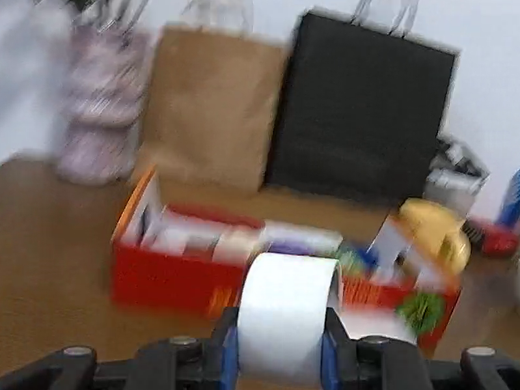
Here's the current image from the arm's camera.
Compute the depth of the white tape roll seen at [288, 292] in camera coordinates. Measure in mm.
Answer:
135
how wide would u say the white tape roll seen at [288, 292] is
Measure in mm.
Answer:
24
Check which of the red cardboard box seen at [194, 283] and the brown bag seen at [209, 118] is farther from the camera.
Answer:
brown bag
Give me a length estimate for the white tape roll seen at [288, 292]. Measure in mm.
Answer:
38
